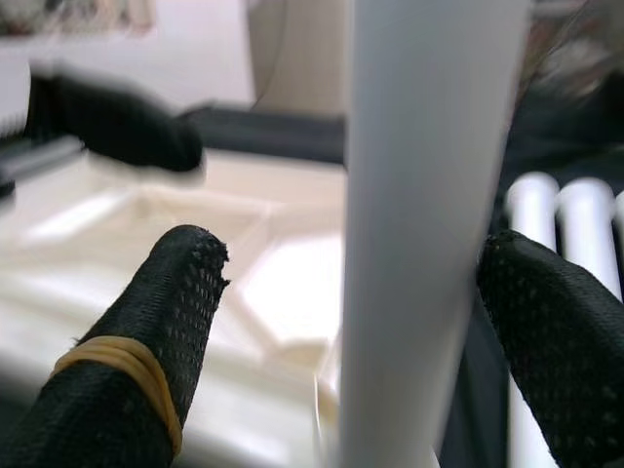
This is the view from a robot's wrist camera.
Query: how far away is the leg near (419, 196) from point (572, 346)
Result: 3.6 centimeters
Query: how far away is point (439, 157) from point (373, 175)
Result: 1.3 centimeters
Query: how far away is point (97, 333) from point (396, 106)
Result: 6.3 centimeters
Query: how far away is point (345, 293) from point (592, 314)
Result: 4.8 centimeters
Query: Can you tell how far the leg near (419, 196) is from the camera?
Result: 7.8 centimeters
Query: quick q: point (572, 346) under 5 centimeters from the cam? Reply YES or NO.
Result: NO
